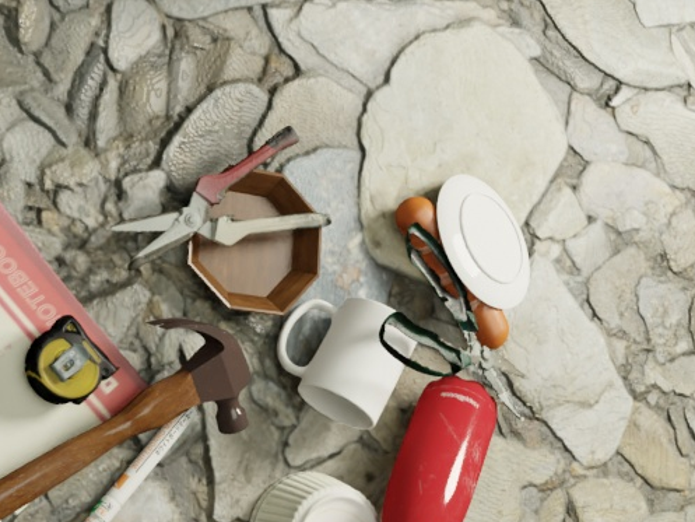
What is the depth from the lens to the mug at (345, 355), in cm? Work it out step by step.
Edge pixels: (282, 325), (398, 382)
True span across the view ≈ 11.2 cm
Span in the image = √((398 - 282)² + (382 - 325)²) = 129 px
Focal length ≈ 1280 px
Depth = focal length × true span / span in the image = 1280 × 11.2 / 129 = 111.1 cm
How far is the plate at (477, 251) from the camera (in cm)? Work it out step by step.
Edge pixels: (448, 178), (518, 305)
True span across the view ≈ 13.6 cm
Span in the image = √((518 - 448)² + (305 - 178)²) = 145 px
Depth = focal length × true span / span in the image = 1280 × 13.6 / 145 = 120.1 cm
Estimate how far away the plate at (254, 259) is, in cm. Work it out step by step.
Edge pixels: (214, 296), (308, 202)
True span across the view ≈ 11.4 cm
Span in the image = √((308 - 214)² + (296 - 202)²) = 133 px
Depth = focal length × true span / span in the image = 1280 × 11.4 / 133 = 109.7 cm
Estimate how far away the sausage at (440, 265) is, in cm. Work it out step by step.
Edge pixels: (402, 201), (500, 348)
True span across the view ≈ 16.4 cm
Span in the image = √((500 - 402)² + (348 - 201)²) = 177 px
Depth = focal length × true span / span in the image = 1280 × 16.4 / 177 = 118.6 cm
